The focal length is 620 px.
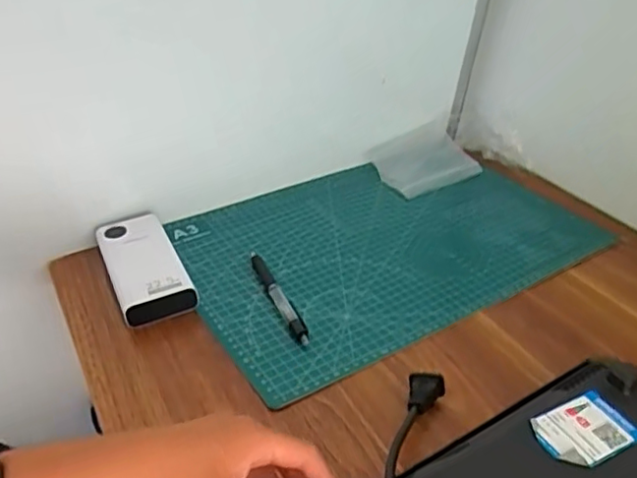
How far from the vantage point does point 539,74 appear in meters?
0.811

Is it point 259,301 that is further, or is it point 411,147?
point 411,147

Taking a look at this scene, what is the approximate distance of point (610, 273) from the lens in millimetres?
641

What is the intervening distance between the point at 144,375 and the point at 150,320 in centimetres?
6.5

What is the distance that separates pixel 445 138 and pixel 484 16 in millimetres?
166

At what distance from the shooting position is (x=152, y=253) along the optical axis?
606 mm

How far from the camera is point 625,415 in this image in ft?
1.376

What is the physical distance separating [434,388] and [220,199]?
0.373 meters

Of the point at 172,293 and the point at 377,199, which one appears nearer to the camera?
the point at 172,293

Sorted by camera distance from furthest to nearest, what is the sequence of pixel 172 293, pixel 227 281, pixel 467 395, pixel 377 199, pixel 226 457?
pixel 377 199, pixel 227 281, pixel 172 293, pixel 467 395, pixel 226 457

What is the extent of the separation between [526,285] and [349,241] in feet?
0.620

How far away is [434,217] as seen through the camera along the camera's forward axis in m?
0.721

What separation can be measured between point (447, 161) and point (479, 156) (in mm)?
66

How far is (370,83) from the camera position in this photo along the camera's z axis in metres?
0.748

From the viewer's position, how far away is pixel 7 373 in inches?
29.59

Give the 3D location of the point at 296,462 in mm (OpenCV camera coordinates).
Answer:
(-13, 132, 364)

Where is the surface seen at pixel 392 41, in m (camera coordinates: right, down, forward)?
(0.088, -0.234, 0.735)

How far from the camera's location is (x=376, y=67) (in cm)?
74.0

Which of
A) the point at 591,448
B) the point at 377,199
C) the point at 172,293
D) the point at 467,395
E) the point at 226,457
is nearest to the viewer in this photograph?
the point at 226,457

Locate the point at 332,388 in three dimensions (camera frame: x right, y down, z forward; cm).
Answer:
(1.2, 12.2, 50.6)

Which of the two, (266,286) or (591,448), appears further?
(266,286)

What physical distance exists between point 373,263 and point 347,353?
13.5 centimetres

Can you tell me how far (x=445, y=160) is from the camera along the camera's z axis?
82.5 centimetres
